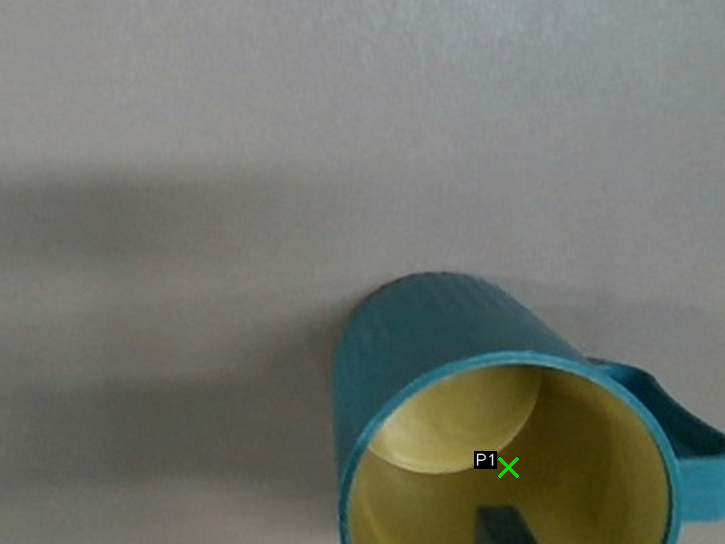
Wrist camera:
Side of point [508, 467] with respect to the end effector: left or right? right
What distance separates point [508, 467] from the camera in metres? 0.266 meters
